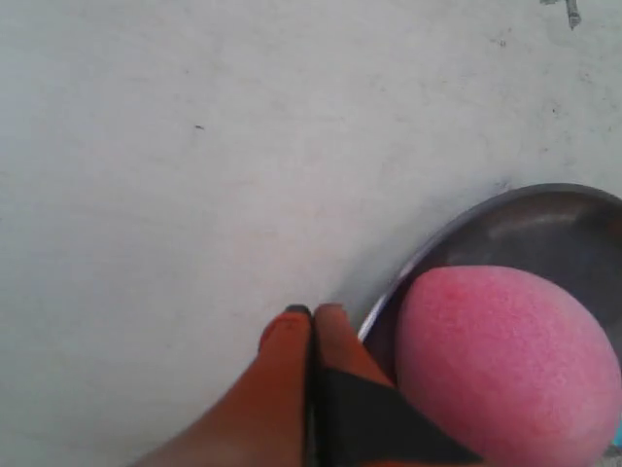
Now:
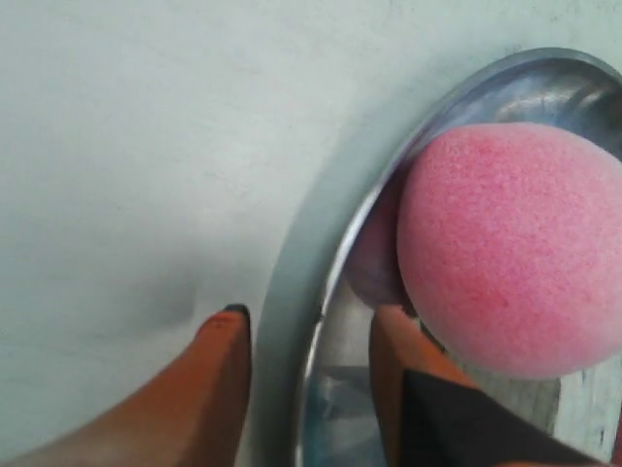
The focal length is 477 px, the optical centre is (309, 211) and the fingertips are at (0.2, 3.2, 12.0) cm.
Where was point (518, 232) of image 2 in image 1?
[474, 370]
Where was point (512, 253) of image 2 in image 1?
[469, 388]
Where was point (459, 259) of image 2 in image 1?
[430, 388]
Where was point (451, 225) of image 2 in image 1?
[425, 359]
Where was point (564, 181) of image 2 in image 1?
[512, 327]
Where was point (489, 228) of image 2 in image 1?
[452, 365]
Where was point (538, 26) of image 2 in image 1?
[528, 161]
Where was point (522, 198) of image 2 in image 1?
[478, 341]
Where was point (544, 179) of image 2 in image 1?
[496, 325]
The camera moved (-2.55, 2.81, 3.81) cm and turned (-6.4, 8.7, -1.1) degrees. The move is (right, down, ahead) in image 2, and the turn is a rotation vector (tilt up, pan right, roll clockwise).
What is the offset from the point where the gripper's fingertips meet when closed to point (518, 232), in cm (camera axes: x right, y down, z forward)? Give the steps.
In image 1: (474, 370)
Lens distortion: small
With the camera's turn undone = (474, 370) rotated by (6.4, -8.7, 1.1) degrees = (390, 310)
Parallax in x = 390 − 518 = -128 px
Pixels from centre = 390 − 309 = 81 px
Depth = (focal length × move right − pixels from centre × move ahead) ÷ parallax = (477 × (-2.55) − 81 × 3.81) ÷ (-128) = (-1216.35 − 308.61) ÷ (-128) = -1524.96 ÷ (-128) = 11.9 cm
Right of the camera = (x − centre x) × depth ÷ focal length = (518 − 309) × 11.9 ÷ 477 = 5.2 cm
Down from the camera = (y − centre y) × depth ÷ focal length = (232 − 211) × 11.9 ÷ 477 = 0.5 cm
From the fingertips = (right, down, depth) − fingertips = (5.2, 0.5, 11.9) − (0.2, 3.2, 12.0) = (5.0, -2.7, -0.1) cm
Would closing now pinch that exact spot? no
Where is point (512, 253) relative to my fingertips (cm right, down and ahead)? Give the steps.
In image 1: (469, 388)
Lens distortion: small
With the camera's turn undone = (469, 388) rotated by (6.4, -8.7, 1.1) degrees = (385, 326)
Parallax in x = 385 − 512 = -127 px
Pixels from centre = 385 − 309 = 76 px
Depth = (focal length × move right − pixels from centre × move ahead) ÷ parallax = (477 × (-2.55) − 76 × 3.81) ÷ (-127) = (-1216.35 − 289.56) ÷ (-127) = -1505.91 ÷ (-127) = 11.9 cm
Right of the camera = (x − centre x) × depth ÷ focal length = (512 − 309) × 11.9 ÷ 477 = 5.1 cm
Down from the camera = (y − centre y) × depth ÷ focal length = (253 − 211) × 11.9 ÷ 477 = 1.0 cm
From the fingertips = (right, down, depth) − fingertips = (5.1, 1.0, 11.9) − (0.2, 3.2, 12.0) = (4.9, -2.2, -0.1) cm
Would closing now pinch that exact spot? no
